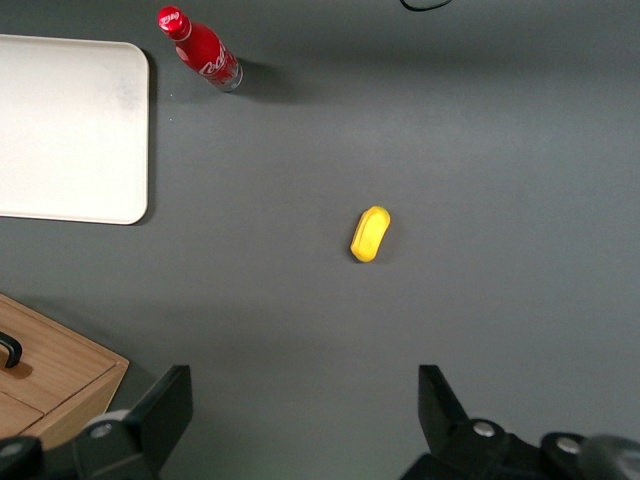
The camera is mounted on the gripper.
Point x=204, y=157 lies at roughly 579 millimetres from the camera.
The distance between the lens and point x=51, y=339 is 561 millimetres.
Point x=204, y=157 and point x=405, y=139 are 302 millimetres apart.
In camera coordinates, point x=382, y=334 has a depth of 606 millimetres.
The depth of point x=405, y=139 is 572 millimetres.
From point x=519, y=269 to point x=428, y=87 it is 309 millimetres.
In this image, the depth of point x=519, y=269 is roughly 592 millimetres.
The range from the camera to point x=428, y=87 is 563 millimetres.
